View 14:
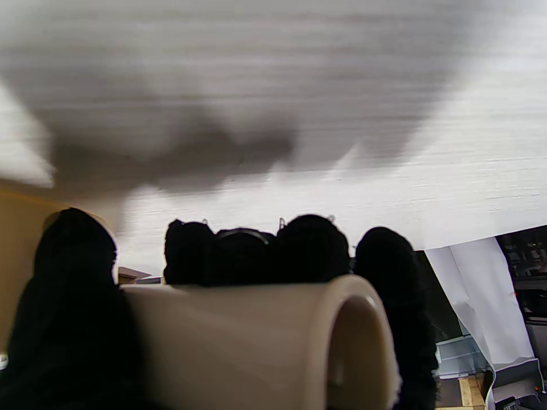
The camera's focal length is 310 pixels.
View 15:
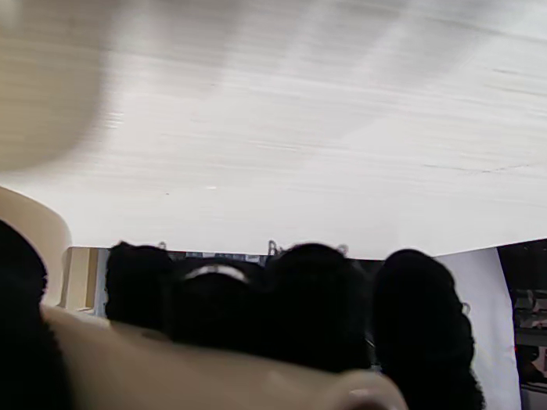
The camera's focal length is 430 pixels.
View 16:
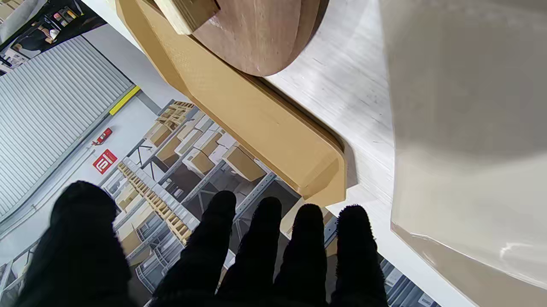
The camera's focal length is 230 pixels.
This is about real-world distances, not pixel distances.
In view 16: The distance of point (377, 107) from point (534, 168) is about 0.09m.
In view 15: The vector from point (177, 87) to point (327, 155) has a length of 0.10m.
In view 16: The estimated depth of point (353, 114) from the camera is 0.19m.
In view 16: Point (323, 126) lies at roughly 0.24m from the camera.
